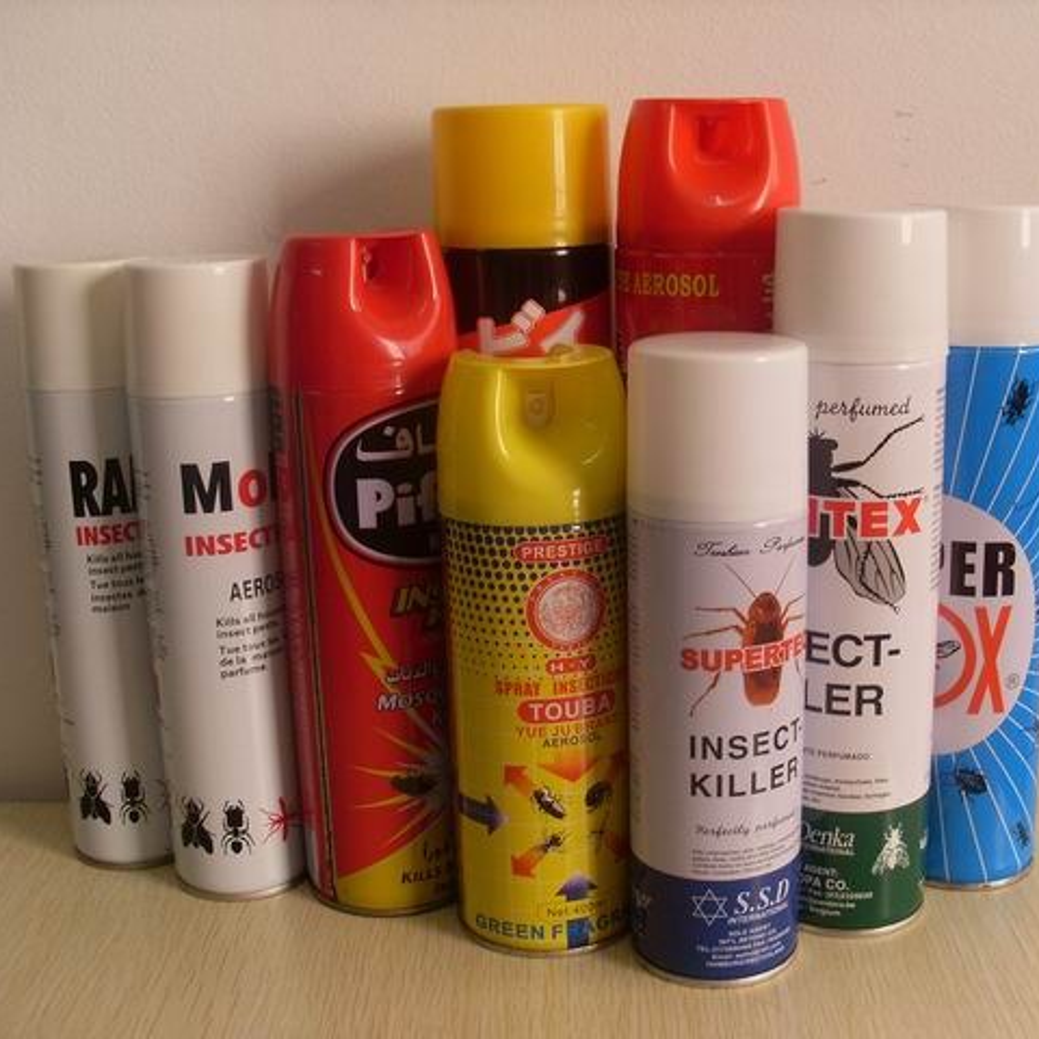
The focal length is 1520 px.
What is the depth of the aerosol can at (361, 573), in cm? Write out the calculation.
Edges: (361, 235), (361, 912)
Actual span ≈ 27.8 cm
Apparent span = 912 - 235 = 677 px
Depth = focal length · actual span / apparent span = 1520 · 27.8 / 677 = 62.4 cm
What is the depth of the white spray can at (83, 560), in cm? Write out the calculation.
Edges: (68, 262), (117, 864)
Actual span ≈ 26.5 cm
Apparent span = √((117 - 68)² + (864 - 262)²) = 604 px
Depth = focal length · actual span / apparent span = 1520 · 26.5 / 604 = 66.7 cm
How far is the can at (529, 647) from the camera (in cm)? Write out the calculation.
Edges: (533, 356), (529, 953)
Actual span ≈ 23.4 cm
Apparent span = √((533 - 529)² + (953 - 356)²) = 597 px
Depth = focal length · actual span / apparent span = 1520 · 23.4 / 597 = 59.6 cm
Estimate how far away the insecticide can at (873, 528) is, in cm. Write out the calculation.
Edges: (860, 213), (860, 929)
Actual span ≈ 28.2 cm
Apparent span = 929 - 213 = 716 px
Depth = focal length · actual span / apparent span = 1520 · 28.2 / 716 = 59.9 cm
